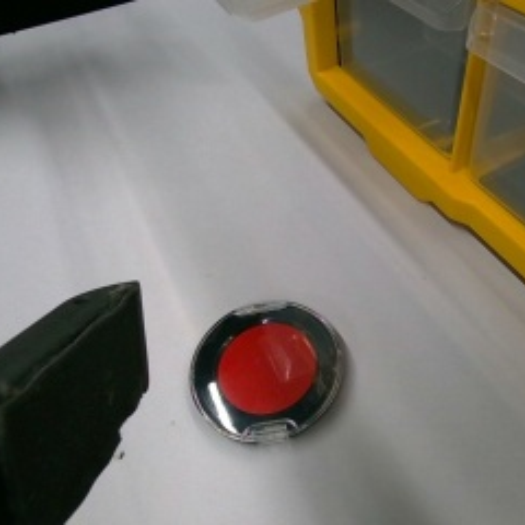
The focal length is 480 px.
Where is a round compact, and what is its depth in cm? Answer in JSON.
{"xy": [267, 364], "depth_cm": 19.3}
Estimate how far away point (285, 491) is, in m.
0.169
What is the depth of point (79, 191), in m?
0.279
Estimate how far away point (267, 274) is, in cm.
23.1
